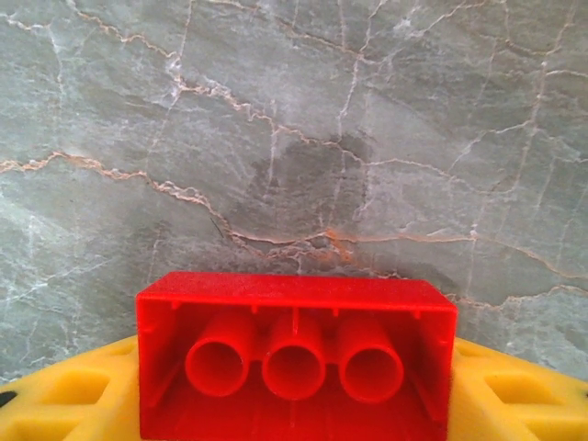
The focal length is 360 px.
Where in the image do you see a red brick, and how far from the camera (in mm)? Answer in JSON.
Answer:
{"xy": [294, 353], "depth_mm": 76}

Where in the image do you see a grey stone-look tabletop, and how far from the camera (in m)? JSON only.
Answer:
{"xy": [294, 138], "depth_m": 0.091}

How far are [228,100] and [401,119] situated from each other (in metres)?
0.04

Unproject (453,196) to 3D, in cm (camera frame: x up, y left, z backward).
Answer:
(0.5, -4.0, -9.1)

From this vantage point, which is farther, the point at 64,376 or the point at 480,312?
the point at 480,312

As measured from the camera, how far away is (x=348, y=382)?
2.76 inches

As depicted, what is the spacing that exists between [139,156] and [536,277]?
0.353 ft

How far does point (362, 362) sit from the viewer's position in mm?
76

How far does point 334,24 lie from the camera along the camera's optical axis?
0.287 feet

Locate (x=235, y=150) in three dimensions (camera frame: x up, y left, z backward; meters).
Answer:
(0.017, 0.016, -0.092)

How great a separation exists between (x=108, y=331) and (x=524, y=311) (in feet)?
0.37

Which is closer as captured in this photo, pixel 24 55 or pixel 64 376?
pixel 64 376

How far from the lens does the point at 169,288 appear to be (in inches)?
3.00

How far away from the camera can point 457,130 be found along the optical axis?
0.293ft

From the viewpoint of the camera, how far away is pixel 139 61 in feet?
0.29

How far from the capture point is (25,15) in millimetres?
90

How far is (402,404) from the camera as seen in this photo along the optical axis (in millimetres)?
77

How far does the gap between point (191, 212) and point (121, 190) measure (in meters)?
0.02
